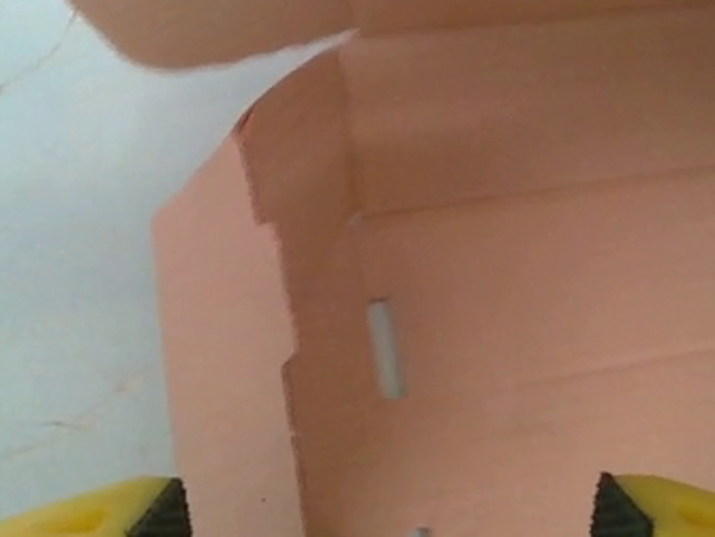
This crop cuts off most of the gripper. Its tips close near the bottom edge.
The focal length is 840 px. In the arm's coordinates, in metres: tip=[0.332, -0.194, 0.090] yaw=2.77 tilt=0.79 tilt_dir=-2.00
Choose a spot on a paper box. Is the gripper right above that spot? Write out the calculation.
Paper box: pixel (668, 176)
Where the gripper would land: (369, 513)
Error right in the picture ≈ 0.067 m
Error up in the picture ≈ 0.069 m
Picture right, in the arm's axes = (cos(yaw), sin(yaw)) = (cos(2.77), sin(2.77)) = (-0.932, 0.363)
Picture up, in the arm's axes = (-sin(yaw), cos(yaw)) = (-0.363, -0.932)
Move = error right * picture right + error up * picture up = 0.067 * (-0.932, 0.363) + 0.069 * (-0.363, -0.932) = (-0.087, -0.040) m
Goal = tip + move = (0.332, -0.194) + (-0.087, -0.040) = (0.245, -0.234) m
Length of the move = sqrt((-0.087)^2 + (-0.040)^2) = 0.096 m
Lined up (within 0.02 m)? 0.096 >= 0.02, so no
